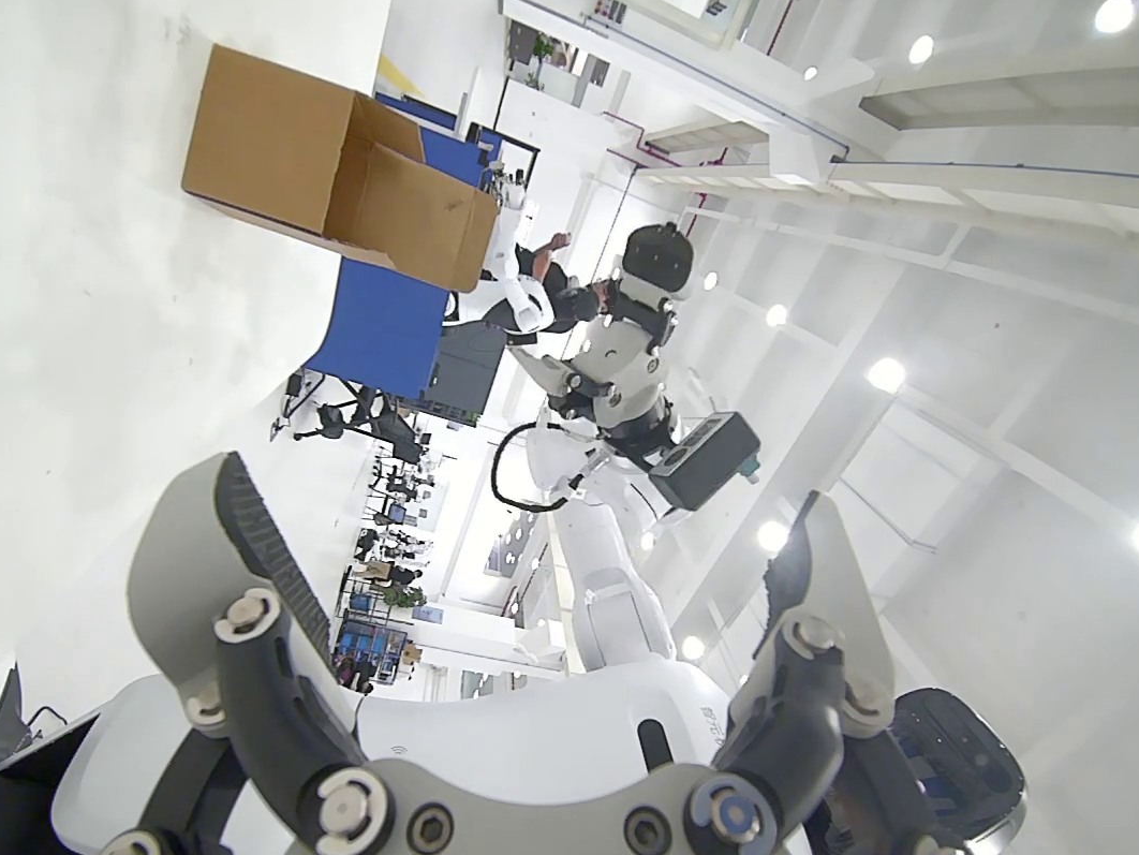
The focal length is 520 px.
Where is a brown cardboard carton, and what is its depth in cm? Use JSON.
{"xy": [298, 155], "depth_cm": 28.6}
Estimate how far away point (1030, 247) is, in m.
3.929
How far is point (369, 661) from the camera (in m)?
6.454
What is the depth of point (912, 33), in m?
4.276
